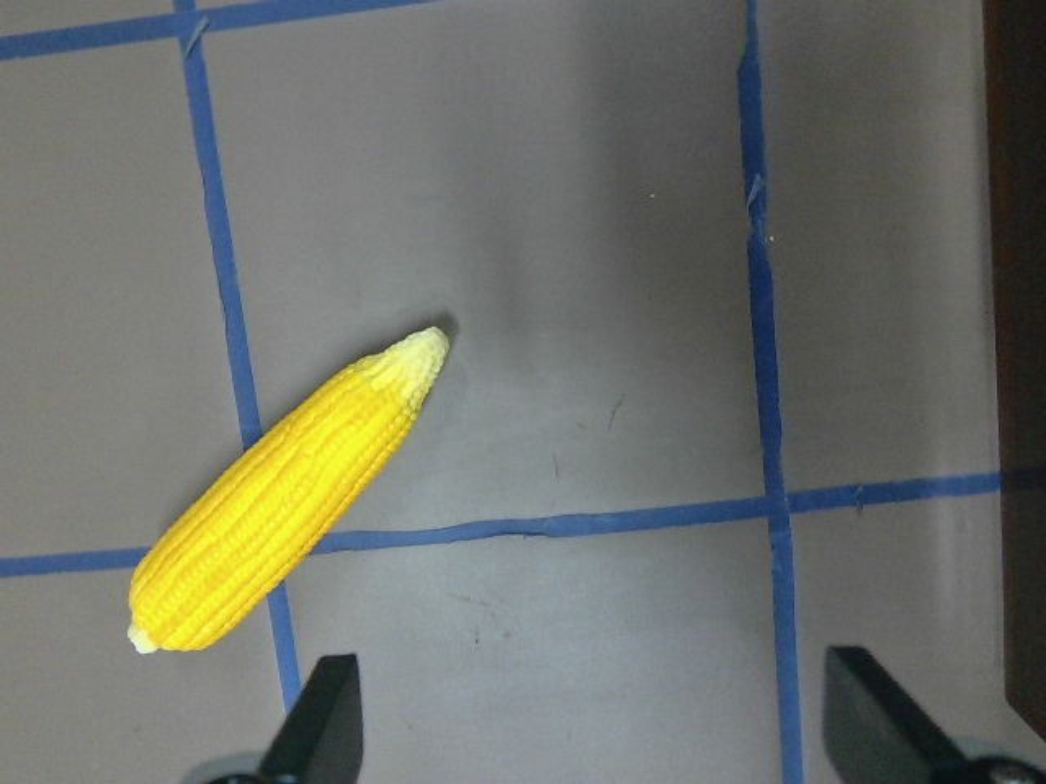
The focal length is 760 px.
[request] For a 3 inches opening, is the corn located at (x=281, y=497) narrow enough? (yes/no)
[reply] Yes.
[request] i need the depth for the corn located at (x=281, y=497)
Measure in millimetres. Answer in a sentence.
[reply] The estimated depth of the corn located at (x=281, y=497) from the camera is 319 millimetres.
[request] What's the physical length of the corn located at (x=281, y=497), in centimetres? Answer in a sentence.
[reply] The longest visible dimension of the corn located at (x=281, y=497) is 19.7 centimetres.
